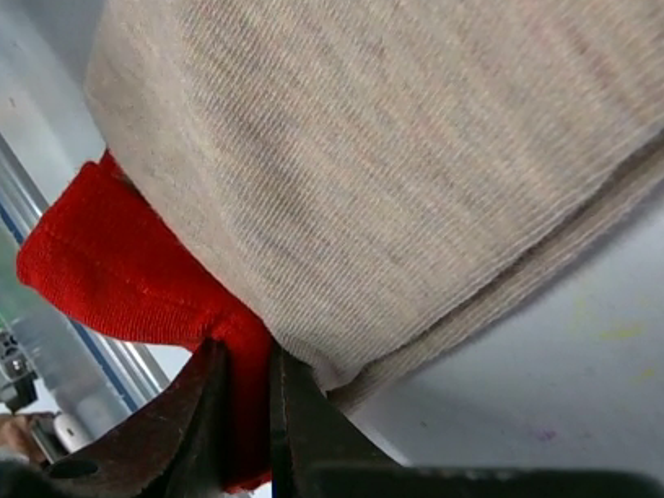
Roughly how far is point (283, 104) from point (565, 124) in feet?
0.128

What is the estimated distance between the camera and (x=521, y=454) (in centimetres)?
10.4

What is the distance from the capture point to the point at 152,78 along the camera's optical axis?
0.110 m

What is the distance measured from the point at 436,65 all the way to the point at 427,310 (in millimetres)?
35

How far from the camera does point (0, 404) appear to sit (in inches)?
35.76

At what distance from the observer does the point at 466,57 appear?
0.070 metres

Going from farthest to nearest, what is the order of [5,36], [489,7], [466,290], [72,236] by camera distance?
1. [5,36]
2. [72,236]
3. [466,290]
4. [489,7]

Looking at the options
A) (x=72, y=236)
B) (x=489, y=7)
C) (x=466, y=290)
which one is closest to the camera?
(x=489, y=7)

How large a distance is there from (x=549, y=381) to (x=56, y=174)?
0.202 meters

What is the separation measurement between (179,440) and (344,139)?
4.6 centimetres

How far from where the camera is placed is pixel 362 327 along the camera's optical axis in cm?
10.3

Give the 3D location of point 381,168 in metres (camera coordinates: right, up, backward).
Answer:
(0.006, 0.010, -0.085)

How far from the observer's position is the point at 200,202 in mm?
114

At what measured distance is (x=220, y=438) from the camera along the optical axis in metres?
0.091

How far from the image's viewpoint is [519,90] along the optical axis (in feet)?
0.221

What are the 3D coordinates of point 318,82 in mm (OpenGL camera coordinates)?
(-2, 22, -85)

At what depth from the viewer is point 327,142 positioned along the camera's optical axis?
0.089 m

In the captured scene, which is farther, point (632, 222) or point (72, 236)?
point (72, 236)

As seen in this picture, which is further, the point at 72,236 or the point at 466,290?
the point at 72,236

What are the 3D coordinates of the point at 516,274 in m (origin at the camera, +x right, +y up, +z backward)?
(0.023, -0.003, -0.081)

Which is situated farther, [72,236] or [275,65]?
[72,236]
